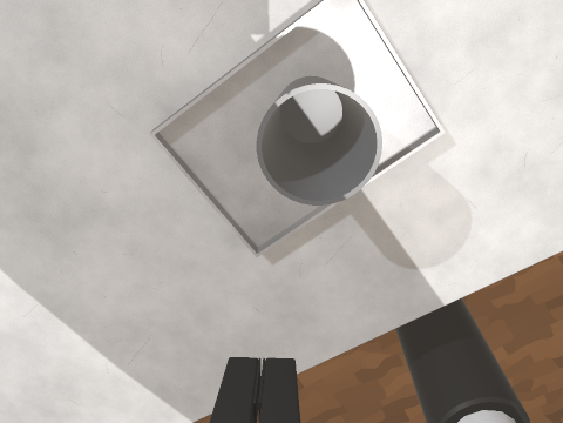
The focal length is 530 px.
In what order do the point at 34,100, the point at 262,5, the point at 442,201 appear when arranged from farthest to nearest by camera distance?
the point at 442,201, the point at 34,100, the point at 262,5

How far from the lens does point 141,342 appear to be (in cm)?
45.9

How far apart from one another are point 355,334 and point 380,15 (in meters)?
0.258

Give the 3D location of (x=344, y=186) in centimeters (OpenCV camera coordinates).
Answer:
(3.8, -1.5, 31.6)

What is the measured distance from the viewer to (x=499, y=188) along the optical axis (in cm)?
40.2

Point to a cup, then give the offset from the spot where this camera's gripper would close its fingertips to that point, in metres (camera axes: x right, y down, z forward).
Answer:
[318, 142], offset (0.032, -0.097, 0.219)

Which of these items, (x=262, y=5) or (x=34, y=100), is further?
(x=34, y=100)

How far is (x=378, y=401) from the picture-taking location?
1369 millimetres

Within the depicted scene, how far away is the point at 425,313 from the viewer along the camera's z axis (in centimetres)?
44.8

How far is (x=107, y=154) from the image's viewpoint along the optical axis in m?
0.391

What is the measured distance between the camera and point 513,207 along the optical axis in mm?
409

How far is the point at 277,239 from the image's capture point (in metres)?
0.407

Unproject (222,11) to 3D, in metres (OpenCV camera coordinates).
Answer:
(-0.039, -0.131, 0.351)

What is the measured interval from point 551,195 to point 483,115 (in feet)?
0.291

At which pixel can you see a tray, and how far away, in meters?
[252,85], 0.367 meters

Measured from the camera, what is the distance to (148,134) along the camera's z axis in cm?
38.5

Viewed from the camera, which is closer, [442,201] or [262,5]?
[262,5]

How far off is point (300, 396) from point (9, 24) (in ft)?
3.908

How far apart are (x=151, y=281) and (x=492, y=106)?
0.294 m
